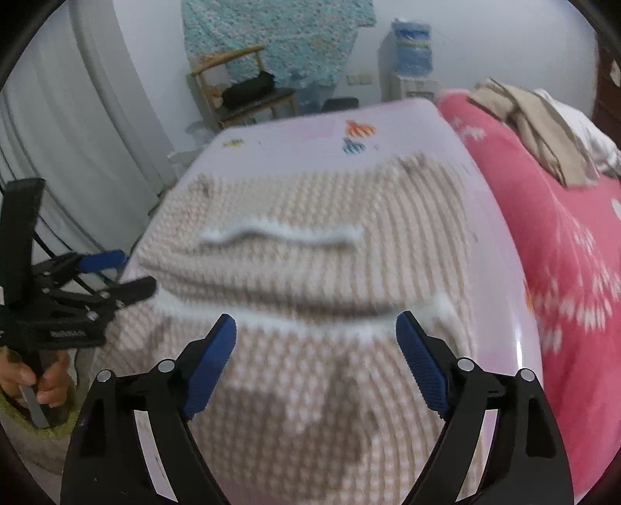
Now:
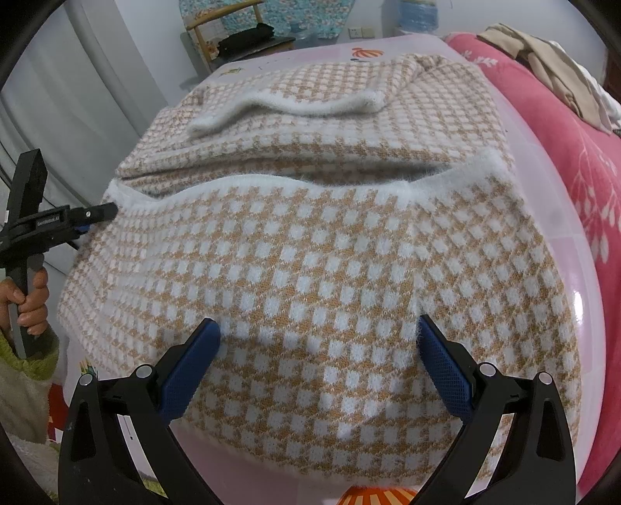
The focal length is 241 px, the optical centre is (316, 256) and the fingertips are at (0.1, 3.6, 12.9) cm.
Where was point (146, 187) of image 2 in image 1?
[166, 283]
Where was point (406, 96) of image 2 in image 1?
[384, 218]
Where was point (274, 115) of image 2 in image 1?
[272, 242]
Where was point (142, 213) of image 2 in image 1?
[167, 318]
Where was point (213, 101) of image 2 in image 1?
[218, 203]
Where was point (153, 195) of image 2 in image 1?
[174, 294]
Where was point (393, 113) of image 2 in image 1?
[370, 244]
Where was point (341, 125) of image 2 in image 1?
[325, 264]
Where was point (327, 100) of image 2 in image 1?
[316, 225]
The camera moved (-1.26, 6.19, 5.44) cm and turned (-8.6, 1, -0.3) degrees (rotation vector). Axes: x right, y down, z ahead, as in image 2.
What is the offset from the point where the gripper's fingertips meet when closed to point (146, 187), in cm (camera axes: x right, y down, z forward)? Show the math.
In image 1: (166, 283)
Lens distortion: too large to triangulate
Depth ≈ 16.9 cm
Right of the camera ≈ -15.2 cm
Down from the camera ≈ -6.2 cm
Offset = (right, down, depth) − fingertips = (-15.2, -6.2, 16.9) − (0.1, 3.6, 12.9) = (-15.3, -9.8, 4.0) cm
Between the fingers? no
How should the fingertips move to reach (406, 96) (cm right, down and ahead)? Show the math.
In image 1: (384, 218)
Lens distortion: too large to triangulate
Depth ≈ 14.4 cm
Right of the camera ≈ 6.8 cm
Down from the camera ≈ -12.2 cm
Offset = (right, down, depth) − fingertips = (6.8, -12.2, 14.4) − (0.1, 3.6, 12.9) = (6.7, -15.8, 1.5) cm
Between the fingers? no
